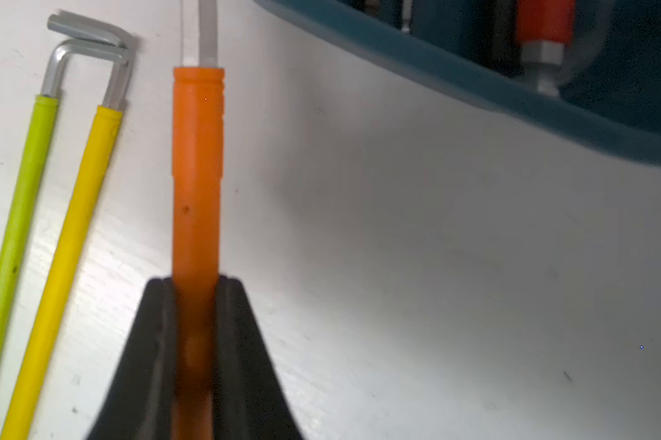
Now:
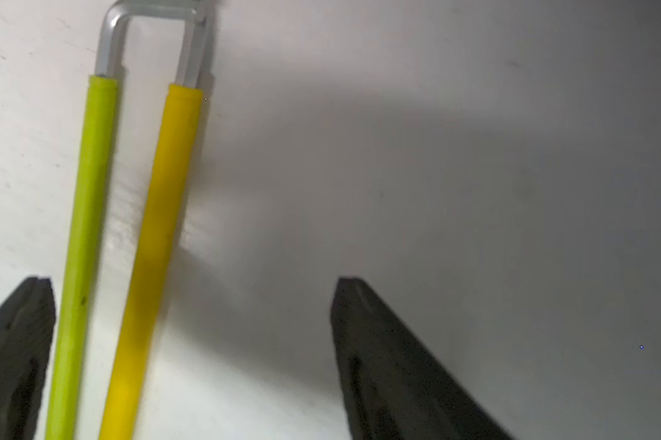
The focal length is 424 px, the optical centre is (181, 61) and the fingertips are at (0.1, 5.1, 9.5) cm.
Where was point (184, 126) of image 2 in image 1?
[106, 137]
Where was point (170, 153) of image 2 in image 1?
[94, 157]
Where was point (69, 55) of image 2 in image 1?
[20, 77]
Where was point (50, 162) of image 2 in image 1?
out of view
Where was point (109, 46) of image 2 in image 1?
[54, 74]
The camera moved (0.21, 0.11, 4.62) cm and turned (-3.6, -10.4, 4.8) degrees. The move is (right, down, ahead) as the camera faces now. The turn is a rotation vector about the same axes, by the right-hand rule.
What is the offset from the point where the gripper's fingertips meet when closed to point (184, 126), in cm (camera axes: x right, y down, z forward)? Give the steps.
Same point in image 1: (106, 137)
Lens distortion: small, but non-square pixels can throw off triangulation
Estimated depth ≈ 11.4 cm
Right of the camera = (x - centre x) × depth / focal length = (184 - 181) × 11.4 / 424 = 0.1 cm
Down from the camera = (y - centre y) × depth / focal length = (126 - 61) × 11.4 / 424 = 1.7 cm
From the fingertips = (right, down, depth) - fingertips = (0.1, 1.7, 11.4) - (0.1, 5.1, 9.5) = (0.0, -3.4, 1.9) cm
Would the fingertips close on that exact spot? no
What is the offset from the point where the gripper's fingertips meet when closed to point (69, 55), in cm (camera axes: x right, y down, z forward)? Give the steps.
Same point in image 1: (20, 77)
Lens distortion: small
Without the rotation = (20, 77) rotated by (3.6, 10.4, -4.8) degrees = (104, 60)
Parallax in x = 104 - 69 = 35 px
Pixels from centre = 104 - 181 = -77 px
Depth = (focal length × move right - pixels from centre × move ahead) / parallax = (424 × 0.21 - (-77) × 4.62) / 35 = (89.04 - (-355.74)) / 35 = 444.78 / 35 = 12.7 cm
Right of the camera = (x - centre x) × depth / focal length = (69 - 181) × 12.7 / 424 = -3.4 cm
Down from the camera = (y - centre y) × depth / focal length = (55 - 61) × 12.7 / 424 = -0.2 cm
From the fingertips = (right, down, depth) - fingertips = (-3.4, -0.2, 12.7) - (0.1, 5.1, 9.5) = (-3.5, -5.3, 3.2) cm
Would the fingertips close on that exact spot? no
